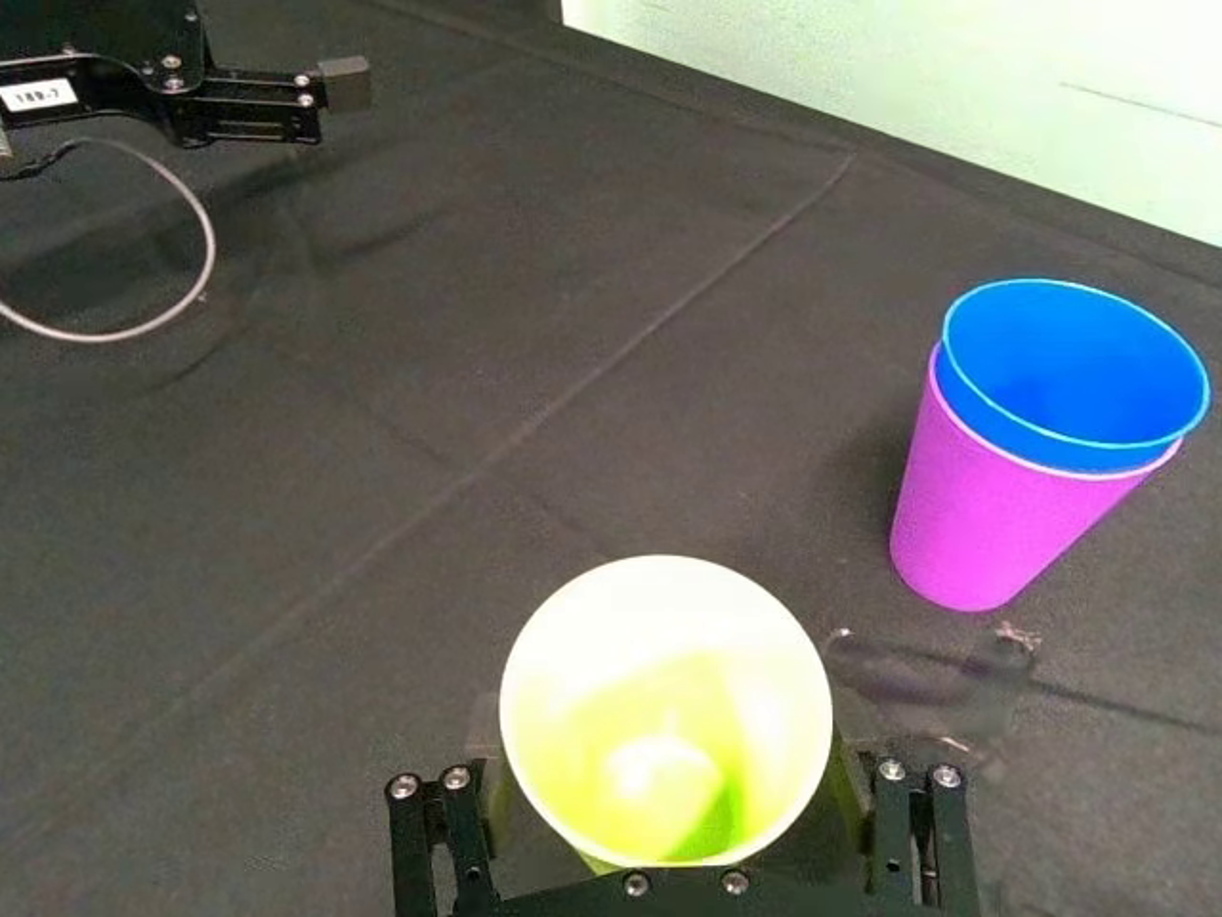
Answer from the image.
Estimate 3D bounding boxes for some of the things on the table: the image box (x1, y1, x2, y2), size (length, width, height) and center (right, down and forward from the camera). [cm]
1. purple cup: [890, 348, 1182, 613]; [6.0, 2.3, 7.8]; [10.9, 2.2, 22.0] cm

